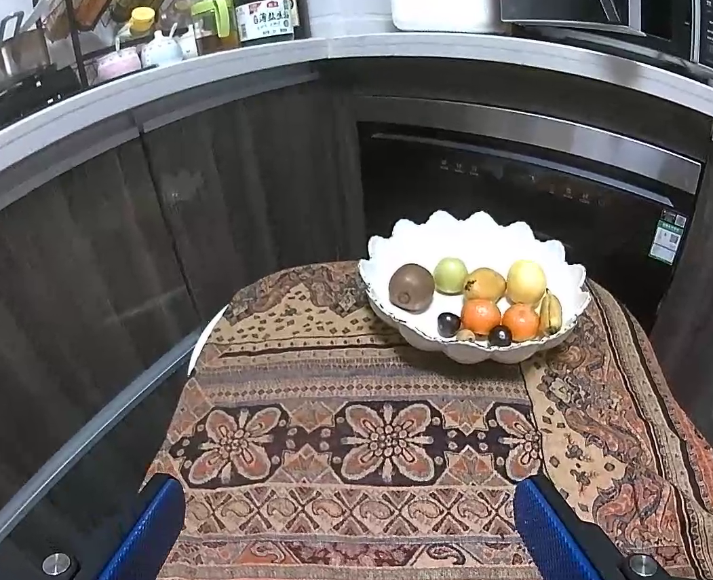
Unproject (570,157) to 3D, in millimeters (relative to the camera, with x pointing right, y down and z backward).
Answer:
(327, -216, -564)

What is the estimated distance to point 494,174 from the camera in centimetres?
65.2

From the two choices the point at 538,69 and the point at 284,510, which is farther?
the point at 538,69

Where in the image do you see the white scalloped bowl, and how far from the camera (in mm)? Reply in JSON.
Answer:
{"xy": [479, 239], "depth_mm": 596}

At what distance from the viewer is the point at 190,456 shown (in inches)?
14.50

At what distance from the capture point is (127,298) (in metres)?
0.497

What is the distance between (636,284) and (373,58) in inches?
22.89

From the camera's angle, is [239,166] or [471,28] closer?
[239,166]

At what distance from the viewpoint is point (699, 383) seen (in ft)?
1.876

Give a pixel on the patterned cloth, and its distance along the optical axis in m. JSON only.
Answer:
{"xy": [353, 511], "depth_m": 0.317}

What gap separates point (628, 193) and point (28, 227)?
790 mm

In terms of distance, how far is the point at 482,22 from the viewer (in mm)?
716

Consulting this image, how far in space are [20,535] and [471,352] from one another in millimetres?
646

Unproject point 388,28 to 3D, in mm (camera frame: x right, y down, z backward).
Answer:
(79, -643, -870)

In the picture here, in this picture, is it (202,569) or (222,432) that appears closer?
(202,569)

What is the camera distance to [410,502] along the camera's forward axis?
32.0 centimetres

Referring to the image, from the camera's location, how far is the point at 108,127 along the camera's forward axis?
407 millimetres

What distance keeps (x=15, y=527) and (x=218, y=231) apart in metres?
0.537

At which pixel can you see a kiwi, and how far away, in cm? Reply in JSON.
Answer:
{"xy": [411, 286], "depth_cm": 50.3}

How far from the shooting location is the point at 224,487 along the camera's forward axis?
33.9cm
